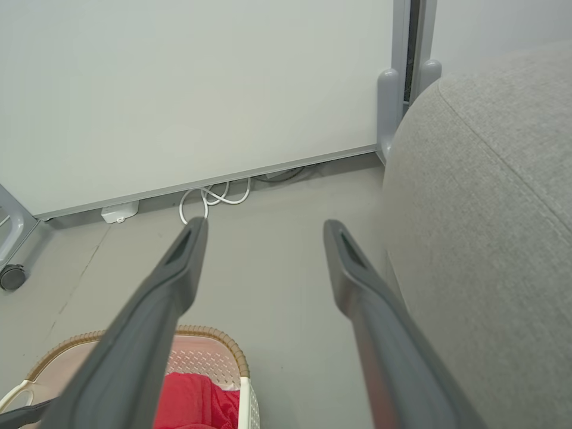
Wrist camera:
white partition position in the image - [127, 89]
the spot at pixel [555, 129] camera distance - 19.1 cm
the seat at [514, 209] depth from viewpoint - 18.2 cm
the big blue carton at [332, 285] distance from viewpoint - not visible
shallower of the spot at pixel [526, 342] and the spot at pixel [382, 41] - the spot at pixel [526, 342]
